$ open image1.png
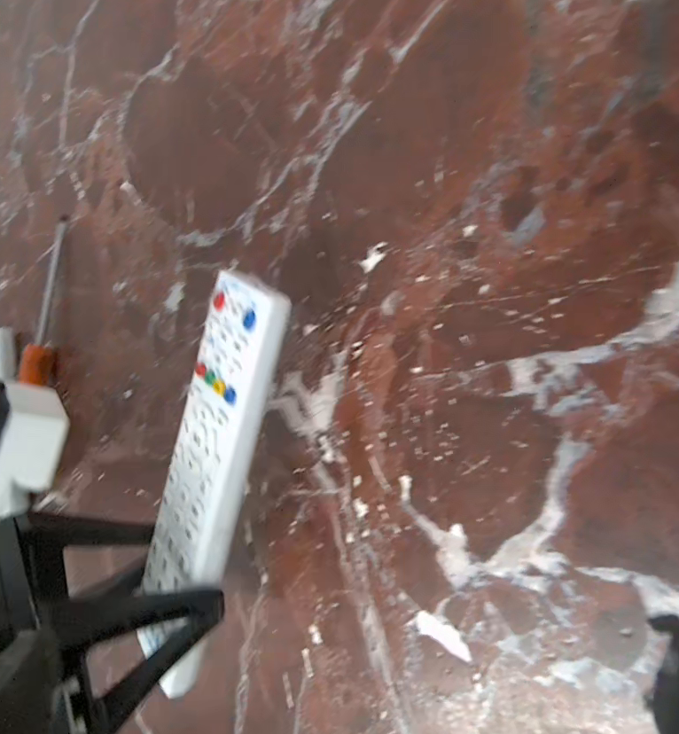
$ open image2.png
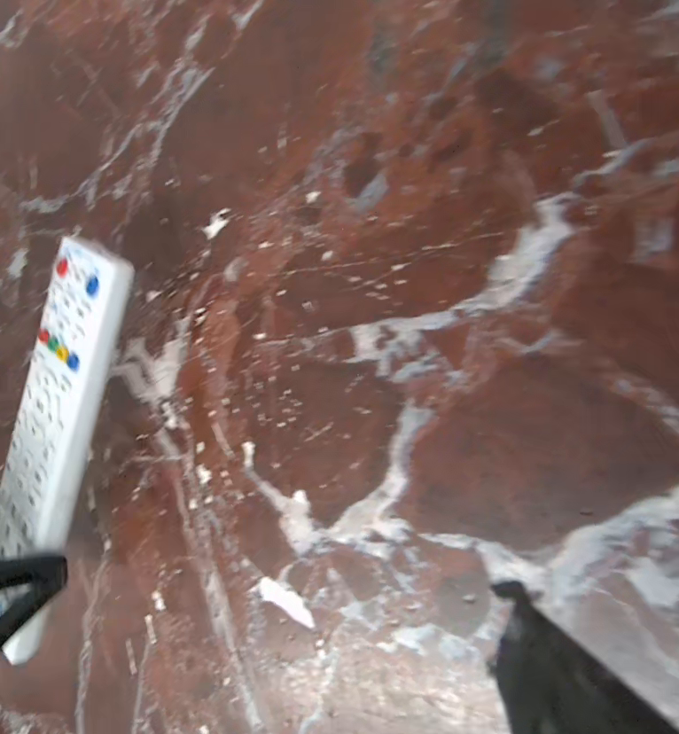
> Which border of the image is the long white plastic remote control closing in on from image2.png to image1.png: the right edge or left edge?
Right edge.
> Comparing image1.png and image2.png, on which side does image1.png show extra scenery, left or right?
Left.
